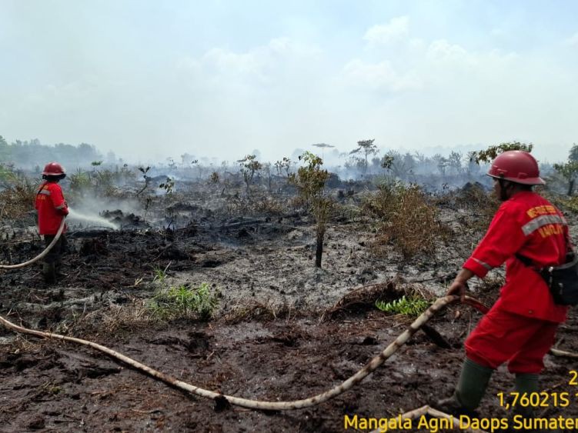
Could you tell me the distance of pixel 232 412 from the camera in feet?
9.06

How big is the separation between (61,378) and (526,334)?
368 cm

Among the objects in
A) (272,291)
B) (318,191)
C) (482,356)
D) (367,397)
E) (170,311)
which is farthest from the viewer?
(318,191)

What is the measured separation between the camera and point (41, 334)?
4029mm

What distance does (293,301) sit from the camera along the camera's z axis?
5.69m

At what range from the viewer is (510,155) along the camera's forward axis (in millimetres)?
2465

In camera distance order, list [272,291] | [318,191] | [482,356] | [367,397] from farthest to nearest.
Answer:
[318,191] → [272,291] → [367,397] → [482,356]

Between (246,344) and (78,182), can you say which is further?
(78,182)

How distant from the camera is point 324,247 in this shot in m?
8.91

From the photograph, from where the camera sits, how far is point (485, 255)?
2257mm

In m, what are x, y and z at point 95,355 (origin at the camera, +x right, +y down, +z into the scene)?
(-1.97, 1.42, 3.71)

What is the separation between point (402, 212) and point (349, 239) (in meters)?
1.84

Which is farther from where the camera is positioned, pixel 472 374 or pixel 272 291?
pixel 272 291

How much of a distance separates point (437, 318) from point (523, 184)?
2.40 meters

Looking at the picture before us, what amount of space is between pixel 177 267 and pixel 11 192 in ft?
24.2

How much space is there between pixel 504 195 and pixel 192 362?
10.4ft

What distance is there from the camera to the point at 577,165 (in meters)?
19.4

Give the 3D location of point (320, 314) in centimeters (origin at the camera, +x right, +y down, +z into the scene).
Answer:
(41, 128, 479)

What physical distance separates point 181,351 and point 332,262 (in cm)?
430

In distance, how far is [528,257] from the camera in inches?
88.7

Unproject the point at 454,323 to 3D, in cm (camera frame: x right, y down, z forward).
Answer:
(188, 121, 417)

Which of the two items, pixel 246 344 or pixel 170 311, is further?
pixel 170 311

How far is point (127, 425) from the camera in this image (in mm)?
2622
